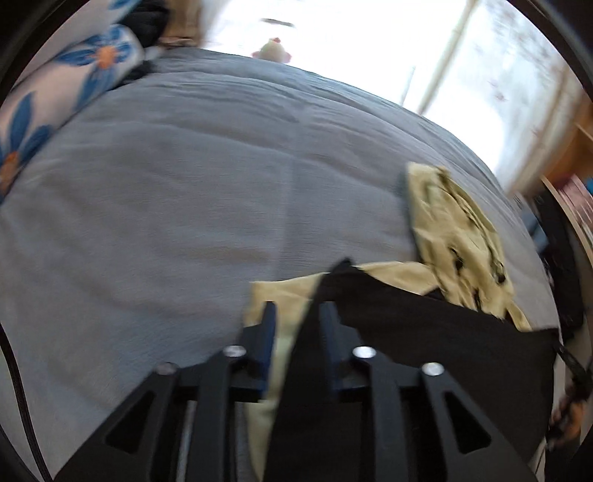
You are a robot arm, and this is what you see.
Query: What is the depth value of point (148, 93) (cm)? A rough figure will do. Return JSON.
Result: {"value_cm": 32}
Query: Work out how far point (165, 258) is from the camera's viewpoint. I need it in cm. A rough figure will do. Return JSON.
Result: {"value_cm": 18}
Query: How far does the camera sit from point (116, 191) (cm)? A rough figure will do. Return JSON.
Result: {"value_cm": 19}
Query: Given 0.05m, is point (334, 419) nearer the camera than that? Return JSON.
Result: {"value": false}
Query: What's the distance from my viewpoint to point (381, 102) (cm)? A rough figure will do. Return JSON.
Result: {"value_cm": 66}
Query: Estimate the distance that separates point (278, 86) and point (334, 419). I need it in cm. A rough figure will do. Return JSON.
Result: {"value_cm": 63}
